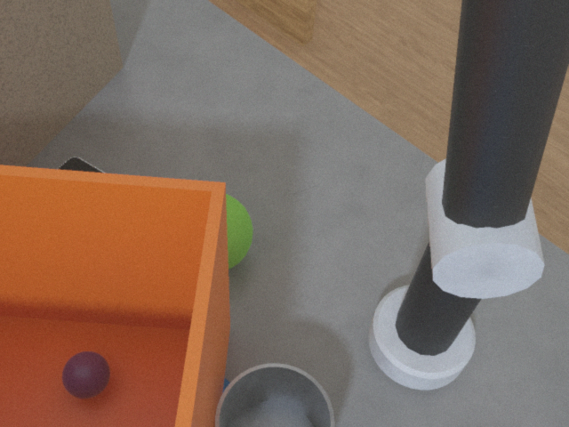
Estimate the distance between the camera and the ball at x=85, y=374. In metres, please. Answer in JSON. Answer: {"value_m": 0.525}
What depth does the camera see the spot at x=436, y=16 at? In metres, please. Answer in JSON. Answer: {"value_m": 2.322}
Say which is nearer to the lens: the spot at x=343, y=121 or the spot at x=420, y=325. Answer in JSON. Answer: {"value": "spot at x=420, y=325"}
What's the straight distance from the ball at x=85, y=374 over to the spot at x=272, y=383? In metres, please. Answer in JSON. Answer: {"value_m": 0.155}
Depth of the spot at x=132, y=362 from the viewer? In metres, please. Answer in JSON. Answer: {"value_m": 0.572}
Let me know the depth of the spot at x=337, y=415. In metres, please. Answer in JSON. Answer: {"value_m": 0.558}
